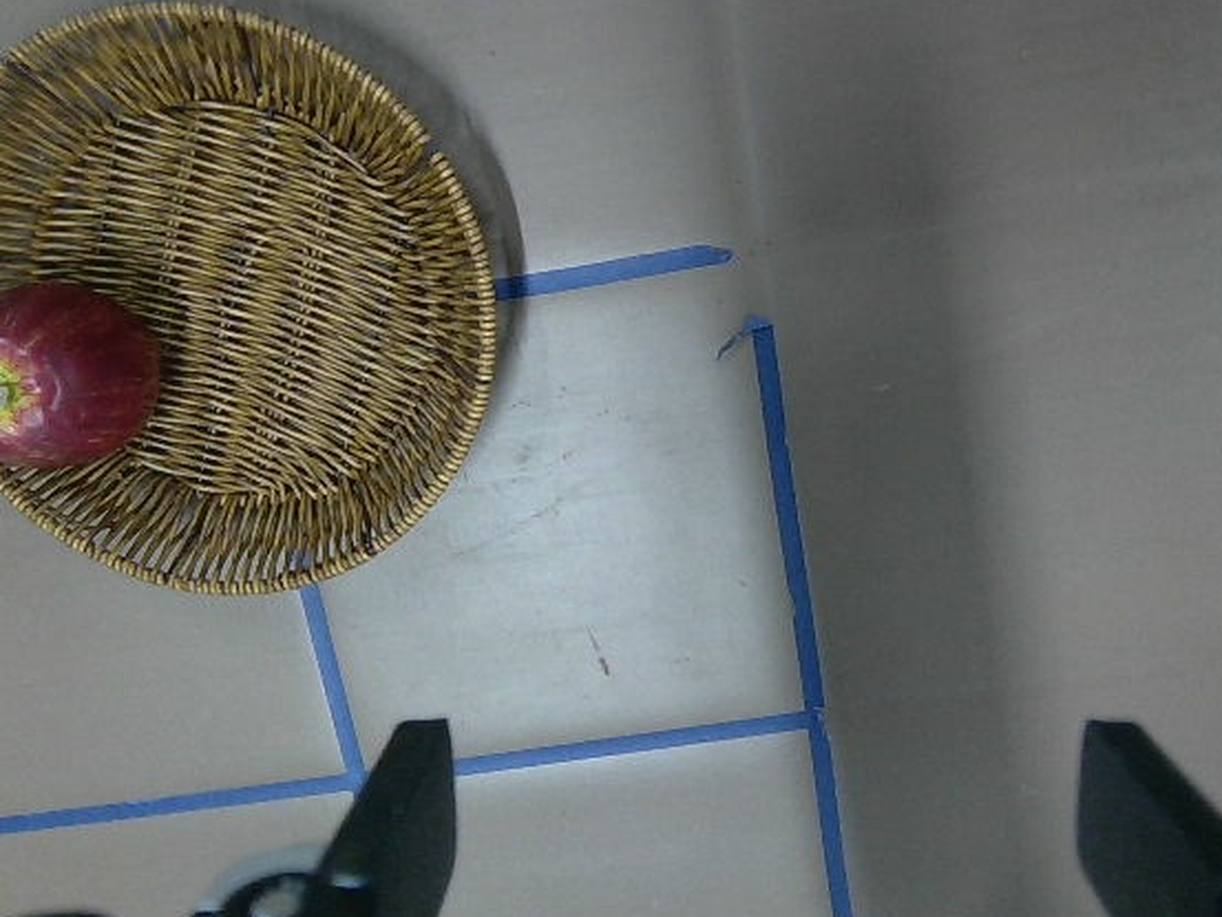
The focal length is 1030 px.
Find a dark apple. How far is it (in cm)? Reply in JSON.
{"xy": [51, 367], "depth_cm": 40.9}
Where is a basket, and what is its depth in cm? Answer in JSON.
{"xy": [191, 160], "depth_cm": 45.6}
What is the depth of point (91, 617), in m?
0.521
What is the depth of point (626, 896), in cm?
55.8
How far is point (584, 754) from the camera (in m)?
0.537
